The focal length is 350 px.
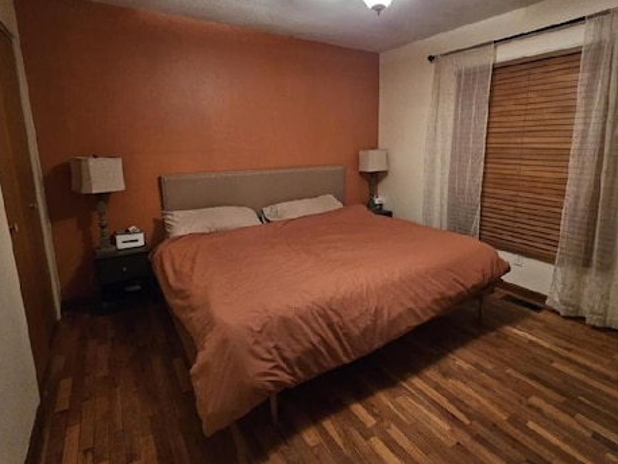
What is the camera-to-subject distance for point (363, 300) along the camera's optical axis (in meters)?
1.87

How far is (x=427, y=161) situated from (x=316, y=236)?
1614 mm

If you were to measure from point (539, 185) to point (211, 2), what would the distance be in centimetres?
298

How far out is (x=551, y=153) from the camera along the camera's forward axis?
2586 mm

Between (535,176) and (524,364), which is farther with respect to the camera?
(535,176)

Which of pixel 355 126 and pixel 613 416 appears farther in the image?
pixel 355 126

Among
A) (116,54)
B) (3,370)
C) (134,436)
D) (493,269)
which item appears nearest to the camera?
(3,370)

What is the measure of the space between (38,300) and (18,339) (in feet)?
2.36

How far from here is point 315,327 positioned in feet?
5.65

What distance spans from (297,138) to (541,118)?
2309mm

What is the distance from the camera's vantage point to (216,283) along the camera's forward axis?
1.98m

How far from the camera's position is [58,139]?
9.25ft

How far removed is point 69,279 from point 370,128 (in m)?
3.34

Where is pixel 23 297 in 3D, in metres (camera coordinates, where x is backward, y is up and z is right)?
(-2.04, -0.33, -1.49)

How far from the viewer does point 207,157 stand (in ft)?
11.0

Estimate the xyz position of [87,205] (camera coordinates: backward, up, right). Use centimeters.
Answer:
(-300, 23, -176)

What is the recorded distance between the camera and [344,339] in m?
1.80

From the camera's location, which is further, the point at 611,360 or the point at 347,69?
the point at 347,69

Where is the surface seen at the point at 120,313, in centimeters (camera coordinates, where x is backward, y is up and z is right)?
(-304, -64, -148)

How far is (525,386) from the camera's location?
194 cm

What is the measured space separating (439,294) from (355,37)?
2709mm

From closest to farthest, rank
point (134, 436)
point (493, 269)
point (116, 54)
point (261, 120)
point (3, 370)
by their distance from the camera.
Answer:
point (3, 370) < point (134, 436) < point (493, 269) < point (116, 54) < point (261, 120)

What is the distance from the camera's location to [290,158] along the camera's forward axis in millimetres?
3756
